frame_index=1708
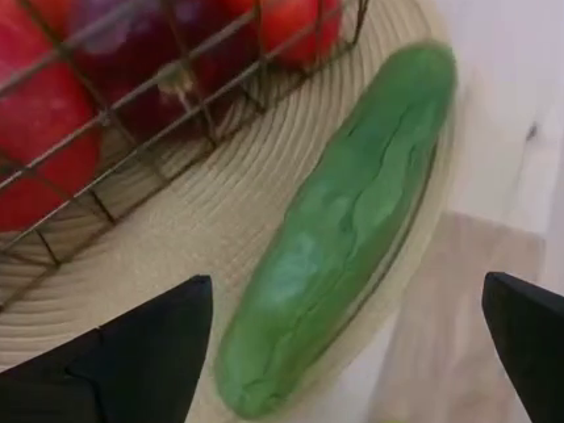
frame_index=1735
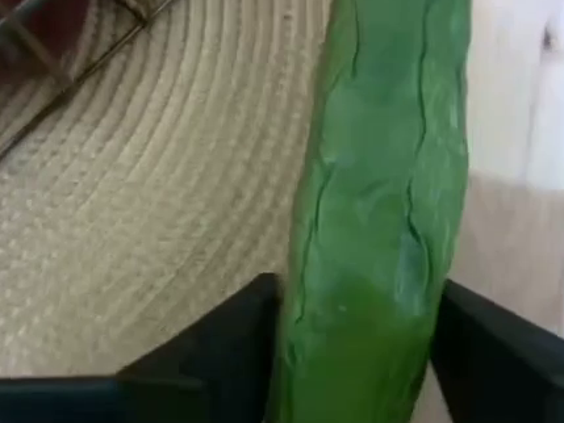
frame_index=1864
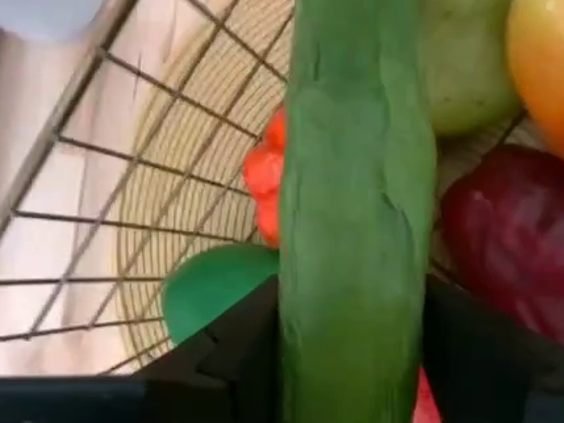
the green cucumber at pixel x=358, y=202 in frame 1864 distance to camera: 7.6 centimeters
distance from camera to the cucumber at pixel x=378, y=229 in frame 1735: 7.7 centimeters
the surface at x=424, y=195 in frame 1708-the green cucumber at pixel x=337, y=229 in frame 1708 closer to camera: the green cucumber at pixel x=337, y=229 in frame 1708
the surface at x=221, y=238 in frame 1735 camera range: 11.3 centimeters
